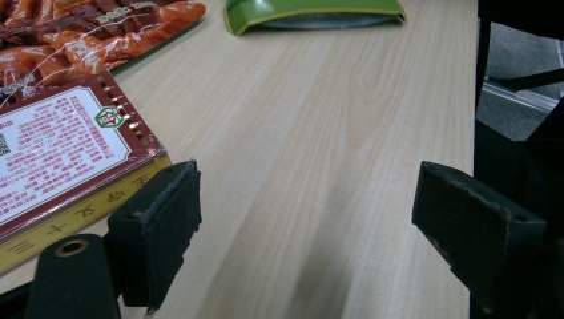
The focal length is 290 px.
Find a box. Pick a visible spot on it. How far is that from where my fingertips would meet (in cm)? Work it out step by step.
Where the fingertips would meet: pixel (306, 178), depth: about 11.4 cm
Box: pixel (83, 153), depth: about 11.6 cm
Ahead = object depth - fingertip depth = 11.6 - 11.4 = 0.2 cm
Right of the fingertips: about -9.0 cm
Down from the fingertips: about -1.0 cm
Straight-line distance = sqrt(ahead^2 + right^2 + down^2) = sqrt(0.2^2 + (-9.0)^2 + (-1.0)^2) = 9.1 cm
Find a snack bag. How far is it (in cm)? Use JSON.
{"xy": [69, 39], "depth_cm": 16.6}
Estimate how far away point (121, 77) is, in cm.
16.9
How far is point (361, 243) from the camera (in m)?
0.134
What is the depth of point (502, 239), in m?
0.062
